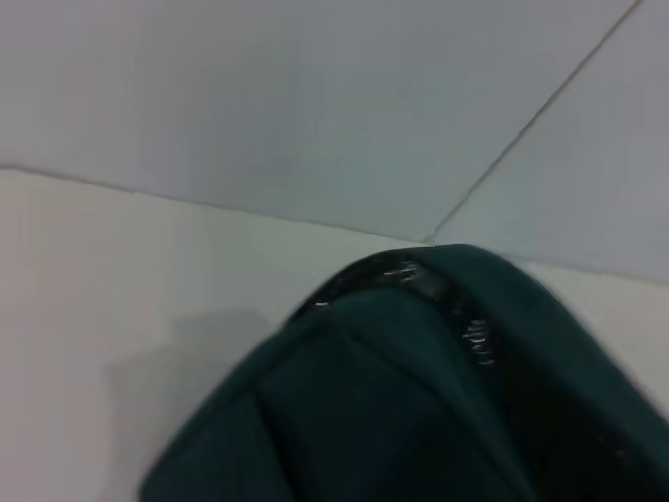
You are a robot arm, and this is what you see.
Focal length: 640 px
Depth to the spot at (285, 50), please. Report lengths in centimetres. ~35.7 cm.
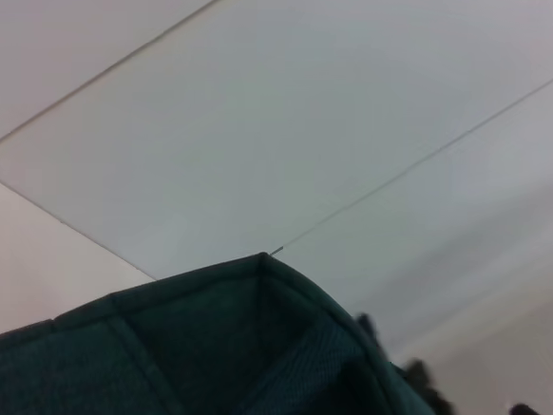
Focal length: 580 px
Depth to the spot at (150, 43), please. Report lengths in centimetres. ~43.4 cm.
